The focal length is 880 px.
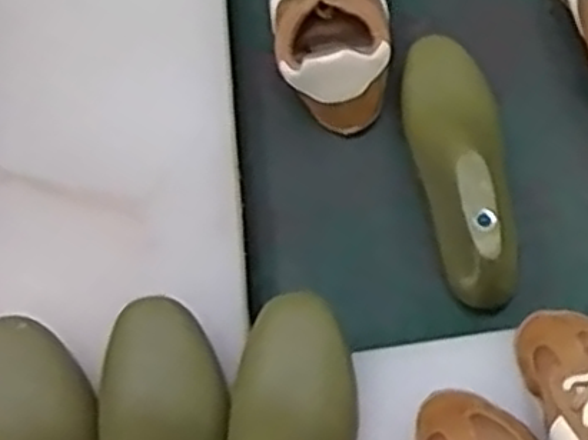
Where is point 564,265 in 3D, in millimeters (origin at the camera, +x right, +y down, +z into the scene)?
(217, 36, 678)

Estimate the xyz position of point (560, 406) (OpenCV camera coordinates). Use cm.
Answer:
(16.9, 11.8, 53.9)

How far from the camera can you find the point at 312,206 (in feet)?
2.399

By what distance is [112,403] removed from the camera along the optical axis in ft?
1.961

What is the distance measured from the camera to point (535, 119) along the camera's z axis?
0.741m

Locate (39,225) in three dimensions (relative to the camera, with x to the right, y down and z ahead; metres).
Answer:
(-0.188, 0.004, 0.699)

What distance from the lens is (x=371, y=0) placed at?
2.518 ft

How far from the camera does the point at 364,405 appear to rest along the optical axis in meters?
0.605

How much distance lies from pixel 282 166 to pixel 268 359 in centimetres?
21.8

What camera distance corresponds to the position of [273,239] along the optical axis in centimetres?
72.0

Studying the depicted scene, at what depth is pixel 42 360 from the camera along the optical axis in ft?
2.052

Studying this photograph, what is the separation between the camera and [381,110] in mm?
760

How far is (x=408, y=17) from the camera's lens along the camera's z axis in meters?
0.801

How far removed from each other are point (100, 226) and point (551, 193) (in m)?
0.360

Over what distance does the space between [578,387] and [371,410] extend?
0.470 feet

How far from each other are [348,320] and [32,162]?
276 mm
